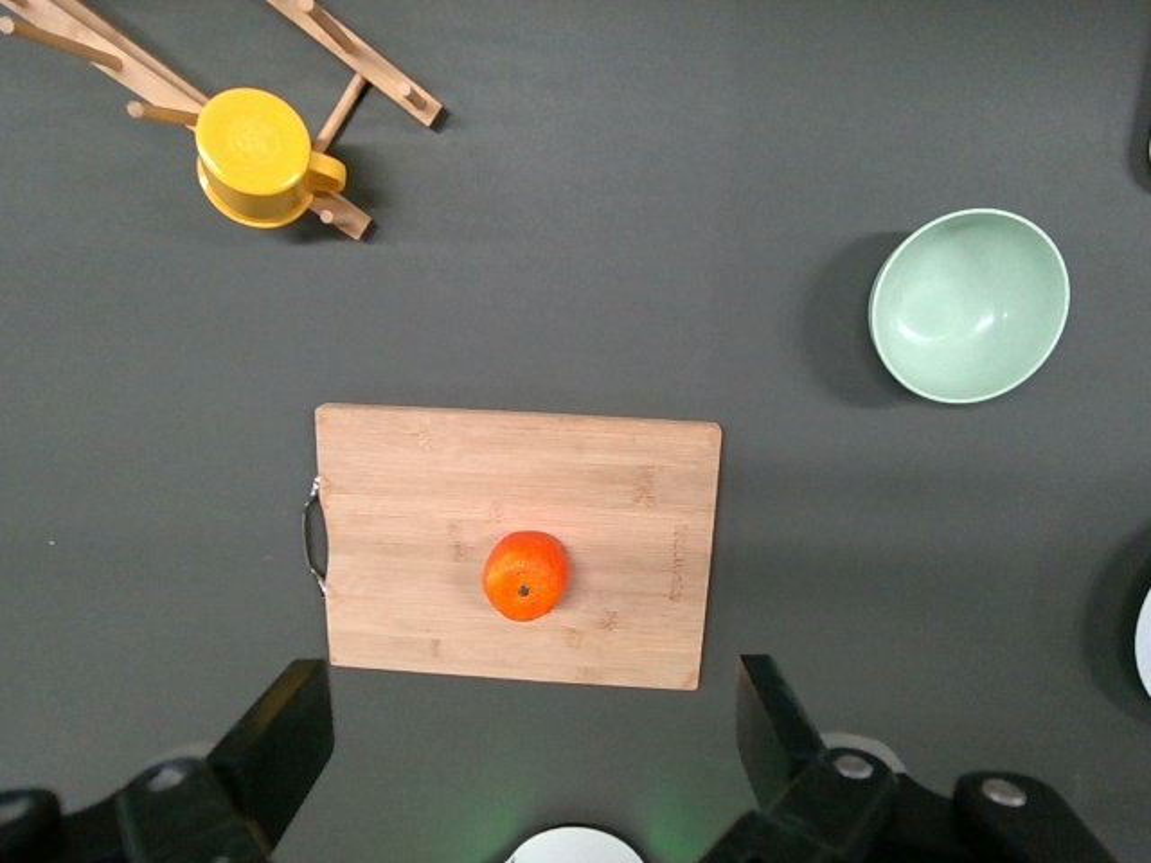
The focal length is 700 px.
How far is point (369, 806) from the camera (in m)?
0.670
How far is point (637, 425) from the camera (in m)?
0.557
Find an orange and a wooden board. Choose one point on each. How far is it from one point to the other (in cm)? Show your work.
Orange: at (526, 570), depth ≈ 53.5 cm
Wooden board: at (425, 486), depth ≈ 57.9 cm
Difference across the image ≈ 10.7 cm
Depth difference = 57.9 − 53.5 = 4.4 cm
Straight-line distance = √(difference across the image² + depth difference²) = √(10.7² + 4.4²) = 11.6 cm
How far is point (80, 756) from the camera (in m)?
0.675
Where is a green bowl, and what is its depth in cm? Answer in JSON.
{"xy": [973, 292], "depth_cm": 51.8}
